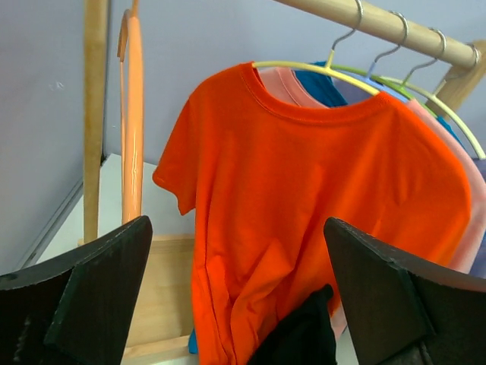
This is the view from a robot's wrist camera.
Which way the black garment at pixel x=302, y=338 moves to reach the metal hook at pixel x=441, y=34, left or right in the image: right.
Sliding the black garment at pixel x=302, y=338 over to the metal hook at pixel x=441, y=34 would move it in the image in this vertical direction: up.
